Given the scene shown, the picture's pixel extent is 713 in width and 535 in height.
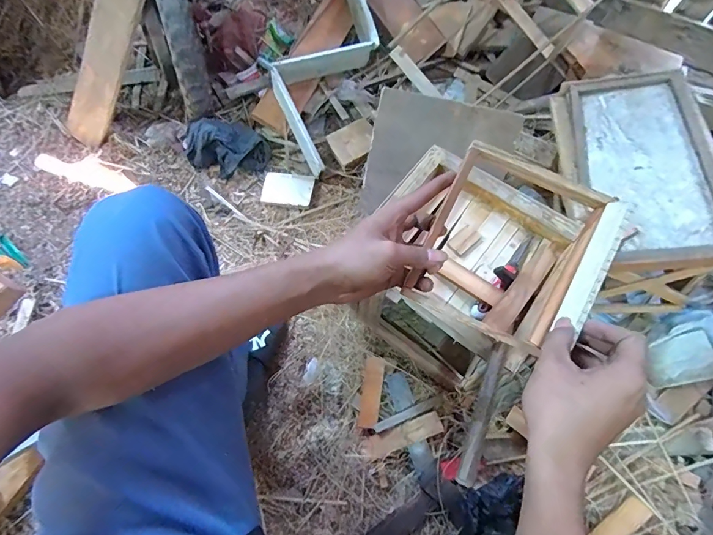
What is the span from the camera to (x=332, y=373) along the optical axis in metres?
0.780

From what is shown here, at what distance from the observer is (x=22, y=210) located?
3.184 feet

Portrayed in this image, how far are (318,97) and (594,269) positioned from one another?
887 millimetres

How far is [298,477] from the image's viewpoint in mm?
706

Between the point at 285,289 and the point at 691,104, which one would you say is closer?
the point at 285,289

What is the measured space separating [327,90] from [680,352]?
38.74 inches

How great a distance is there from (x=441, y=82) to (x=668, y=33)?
24.40 inches

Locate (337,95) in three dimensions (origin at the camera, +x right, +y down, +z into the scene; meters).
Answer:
(-0.051, -0.458, 1.065)

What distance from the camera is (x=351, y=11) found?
1.105 metres

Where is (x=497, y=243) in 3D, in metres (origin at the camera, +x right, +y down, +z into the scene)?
(0.221, -0.037, 0.627)

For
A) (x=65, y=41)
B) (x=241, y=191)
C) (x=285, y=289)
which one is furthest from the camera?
(x=65, y=41)

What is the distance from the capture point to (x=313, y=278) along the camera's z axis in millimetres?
362

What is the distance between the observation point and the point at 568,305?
0.375 m

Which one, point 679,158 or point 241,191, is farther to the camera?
point 241,191

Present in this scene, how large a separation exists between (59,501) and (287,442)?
39.4 centimetres

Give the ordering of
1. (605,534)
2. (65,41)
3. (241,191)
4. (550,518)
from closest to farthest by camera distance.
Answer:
1. (550,518)
2. (605,534)
3. (241,191)
4. (65,41)

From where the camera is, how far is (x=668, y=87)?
738mm

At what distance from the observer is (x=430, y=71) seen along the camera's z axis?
1.066 metres

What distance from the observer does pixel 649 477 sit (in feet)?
2.310

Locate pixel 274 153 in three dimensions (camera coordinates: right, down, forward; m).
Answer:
(-0.212, -0.294, 1.031)

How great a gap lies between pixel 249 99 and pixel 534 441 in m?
1.108

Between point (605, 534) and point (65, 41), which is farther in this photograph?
point (65, 41)

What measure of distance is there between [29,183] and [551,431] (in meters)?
1.248
